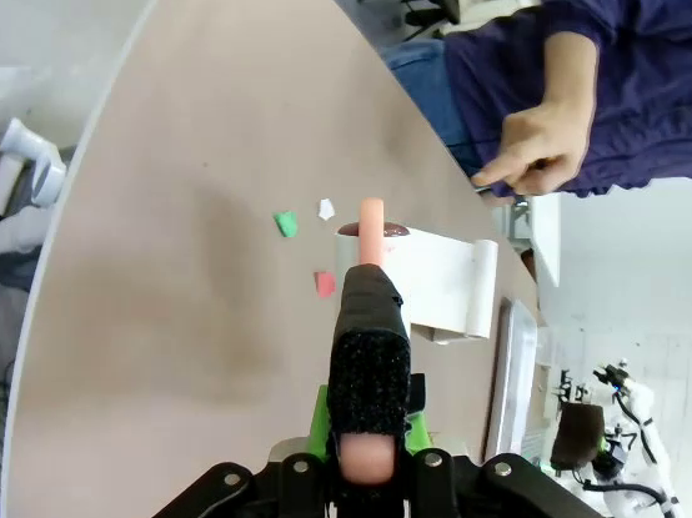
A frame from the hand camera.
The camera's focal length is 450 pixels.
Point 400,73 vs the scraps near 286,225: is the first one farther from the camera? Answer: Yes.
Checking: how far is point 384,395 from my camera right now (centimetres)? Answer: 10.1 cm.
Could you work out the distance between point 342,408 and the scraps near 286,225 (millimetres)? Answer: 241 mm.
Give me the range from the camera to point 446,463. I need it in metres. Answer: 0.097 m.
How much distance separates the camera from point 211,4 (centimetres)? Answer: 26.9 cm.
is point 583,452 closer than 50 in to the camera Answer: Yes.
